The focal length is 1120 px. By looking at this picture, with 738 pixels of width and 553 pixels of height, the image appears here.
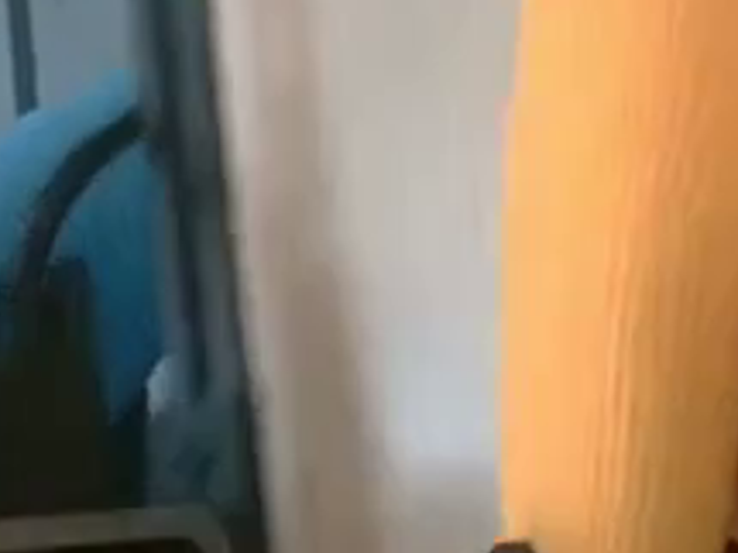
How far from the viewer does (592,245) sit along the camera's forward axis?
0.288 feet

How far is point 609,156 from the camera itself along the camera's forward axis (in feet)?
0.288

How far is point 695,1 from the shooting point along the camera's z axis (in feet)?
0.287

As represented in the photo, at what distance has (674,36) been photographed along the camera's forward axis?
0.087 meters

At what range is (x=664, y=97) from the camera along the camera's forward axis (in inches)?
3.43

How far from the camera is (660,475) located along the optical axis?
0.086m

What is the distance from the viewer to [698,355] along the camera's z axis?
0.087 meters

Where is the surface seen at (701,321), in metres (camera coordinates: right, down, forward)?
(0.027, 0.004, 0.087)

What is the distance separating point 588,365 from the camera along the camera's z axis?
87 mm

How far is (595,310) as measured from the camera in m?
0.087
